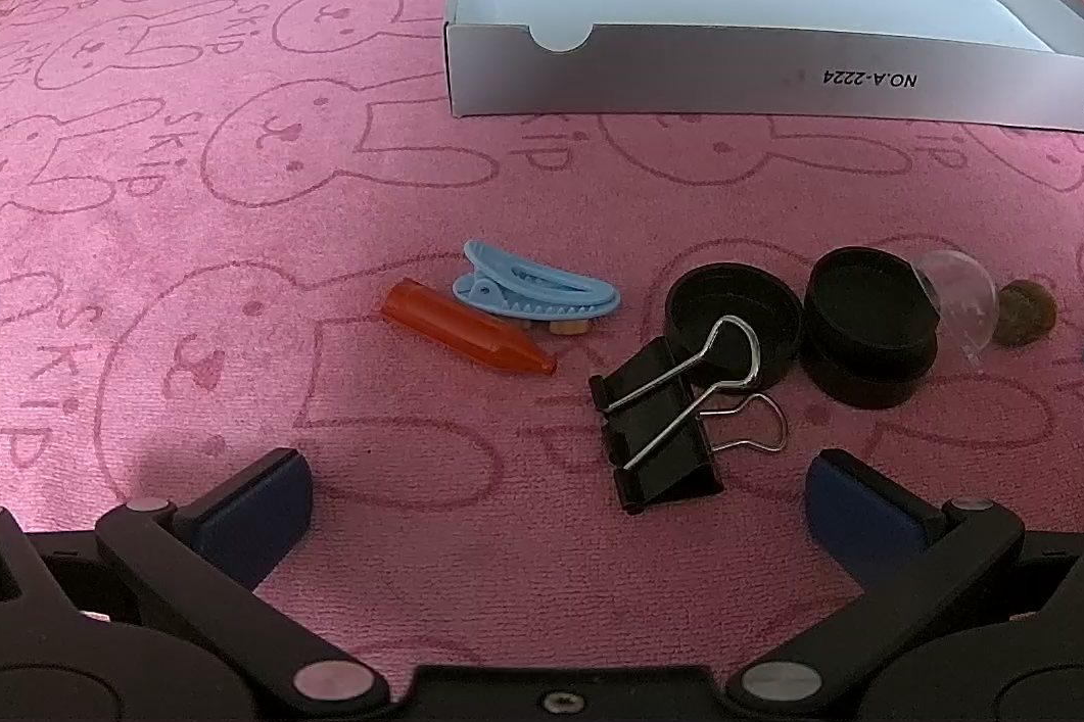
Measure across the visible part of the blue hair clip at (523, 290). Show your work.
Real span ≈ 3.3 cm
Edge pixels: (470, 273), (602, 316)
Span in the image = √((602 − 470)² + (316 − 273)²) = 139 px
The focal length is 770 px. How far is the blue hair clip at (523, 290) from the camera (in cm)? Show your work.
Depth = focal length × real span ÷ span in the image = 770 × 3.3 ÷ 139 = 18.3 cm
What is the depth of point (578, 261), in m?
0.20
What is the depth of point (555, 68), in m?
0.24
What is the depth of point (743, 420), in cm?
16.6
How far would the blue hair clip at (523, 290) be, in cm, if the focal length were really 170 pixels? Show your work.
Depth = focal length × real span ÷ span in the image = 170 × 3.3 ÷ 139 = 4.0 cm
